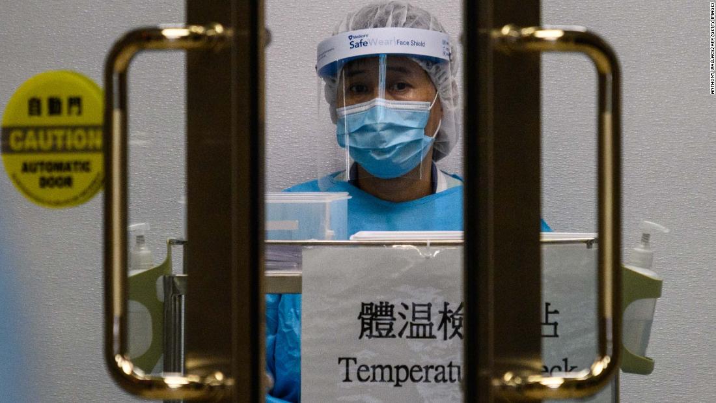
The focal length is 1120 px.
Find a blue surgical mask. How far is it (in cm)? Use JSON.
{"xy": [386, 135], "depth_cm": 152.5}
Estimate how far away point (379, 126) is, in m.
1.524
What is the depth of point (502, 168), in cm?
105.6
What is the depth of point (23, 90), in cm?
110.2
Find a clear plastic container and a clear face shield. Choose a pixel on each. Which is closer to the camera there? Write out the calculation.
Clear plastic container: pixel (306, 215), depth ≈ 139.0 cm
Clear face shield: pixel (383, 107), depth ≈ 153.4 cm
Depths: 139.0 < 153.4
Closer: clear plastic container
